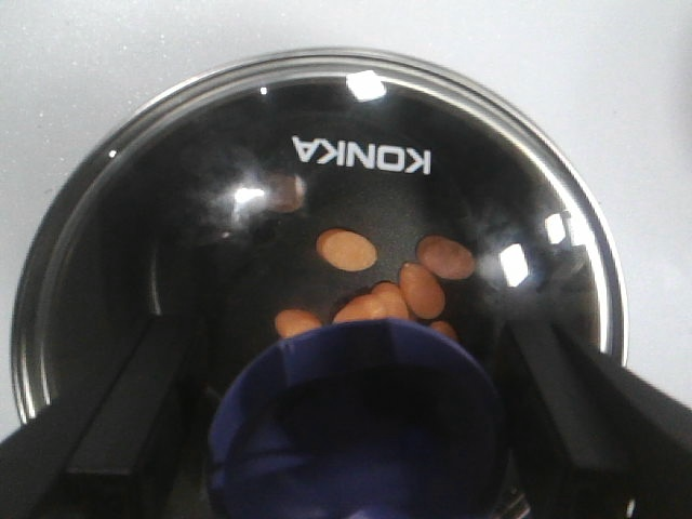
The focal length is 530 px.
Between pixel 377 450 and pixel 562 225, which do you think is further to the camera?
pixel 562 225

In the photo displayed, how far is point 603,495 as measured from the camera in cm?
7.3

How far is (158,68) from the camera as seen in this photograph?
0.220m

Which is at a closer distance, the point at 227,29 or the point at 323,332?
the point at 323,332

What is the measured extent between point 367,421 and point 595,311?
0.134 meters

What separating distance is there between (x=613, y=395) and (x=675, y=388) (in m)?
0.235

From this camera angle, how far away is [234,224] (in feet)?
0.710

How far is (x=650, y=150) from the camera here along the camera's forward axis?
249 mm

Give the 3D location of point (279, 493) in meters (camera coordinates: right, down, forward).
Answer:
(-0.012, 0.046, 0.096)

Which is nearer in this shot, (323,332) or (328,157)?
(323,332)

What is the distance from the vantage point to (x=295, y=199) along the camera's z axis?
0.709 feet

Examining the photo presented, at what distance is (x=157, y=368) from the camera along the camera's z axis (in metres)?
0.088

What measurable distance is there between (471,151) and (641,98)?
98 mm

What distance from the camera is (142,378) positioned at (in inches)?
3.35

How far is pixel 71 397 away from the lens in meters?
0.079

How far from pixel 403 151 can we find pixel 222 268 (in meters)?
0.089

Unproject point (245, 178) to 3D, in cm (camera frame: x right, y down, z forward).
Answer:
(-4.0, -2.2, 21.0)

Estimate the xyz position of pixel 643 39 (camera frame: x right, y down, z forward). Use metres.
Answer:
(0.133, -0.088, 0.239)

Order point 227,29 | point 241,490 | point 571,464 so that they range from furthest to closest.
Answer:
1. point 227,29
2. point 241,490
3. point 571,464

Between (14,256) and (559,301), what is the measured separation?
8.84 inches

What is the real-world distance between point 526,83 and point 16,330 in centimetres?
22.2

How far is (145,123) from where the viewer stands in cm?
18.4

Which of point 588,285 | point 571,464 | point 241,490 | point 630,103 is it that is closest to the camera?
point 571,464
